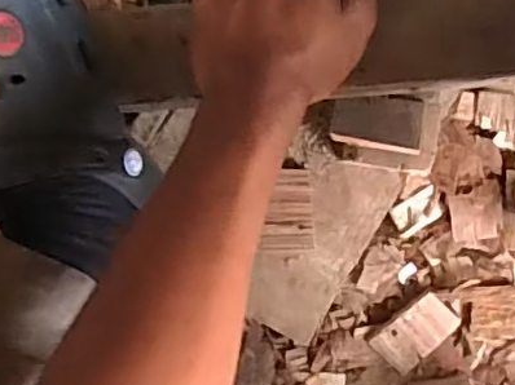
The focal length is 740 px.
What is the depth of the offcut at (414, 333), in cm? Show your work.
Edges: (384, 361), (449, 306)
Actual size ~ 6.3 cm
Apparent size = sqrt((449 - 384)**2 + (361 - 306)**2) = 85 px
Depth = focal length * actual size / apparent size = 740 * 6.3 / 85 = 54.8 cm
